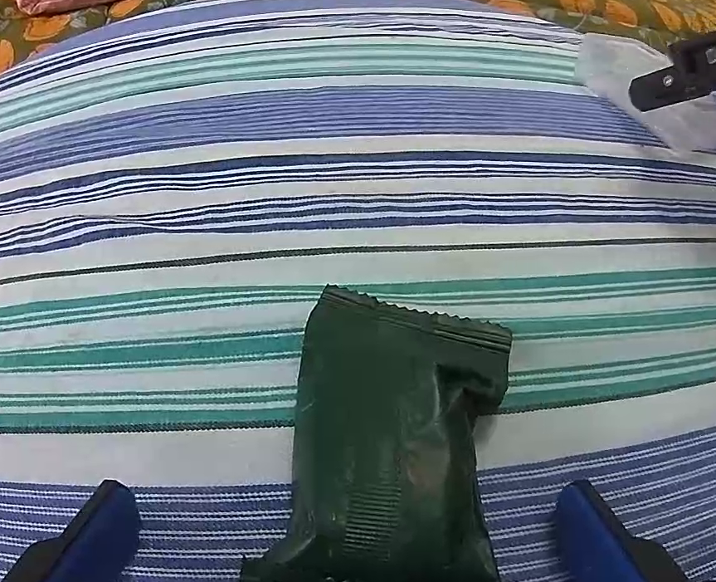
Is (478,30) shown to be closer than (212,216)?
No

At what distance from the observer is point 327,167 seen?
0.641ft

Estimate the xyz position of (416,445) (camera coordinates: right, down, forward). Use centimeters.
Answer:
(1.2, 3.1, 9.9)

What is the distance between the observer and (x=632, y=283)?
6.32 inches

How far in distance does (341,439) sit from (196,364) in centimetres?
5.3

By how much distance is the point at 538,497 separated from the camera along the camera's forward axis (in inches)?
4.33

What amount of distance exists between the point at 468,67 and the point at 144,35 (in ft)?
0.76

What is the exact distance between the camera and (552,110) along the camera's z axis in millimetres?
243

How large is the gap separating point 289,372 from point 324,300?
21 mm

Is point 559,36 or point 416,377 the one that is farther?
point 559,36

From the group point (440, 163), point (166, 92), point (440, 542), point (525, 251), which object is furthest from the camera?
point (166, 92)

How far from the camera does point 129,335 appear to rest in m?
0.14

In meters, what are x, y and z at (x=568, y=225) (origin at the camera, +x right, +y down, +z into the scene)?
(0.079, -0.026, 0.179)

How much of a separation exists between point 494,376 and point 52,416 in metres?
0.12

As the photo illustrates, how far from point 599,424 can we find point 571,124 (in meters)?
0.17

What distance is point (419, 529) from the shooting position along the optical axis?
3.43 inches

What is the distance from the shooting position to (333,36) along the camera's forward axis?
0.30 metres

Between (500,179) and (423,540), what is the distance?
14.9 cm

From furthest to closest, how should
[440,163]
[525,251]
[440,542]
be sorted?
[440,163]
[525,251]
[440,542]

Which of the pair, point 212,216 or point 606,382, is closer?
point 606,382

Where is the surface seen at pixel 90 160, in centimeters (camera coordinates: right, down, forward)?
(-12.1, -6.3, 20.4)

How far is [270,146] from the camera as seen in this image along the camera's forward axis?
0.21 meters

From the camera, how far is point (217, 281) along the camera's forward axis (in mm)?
154
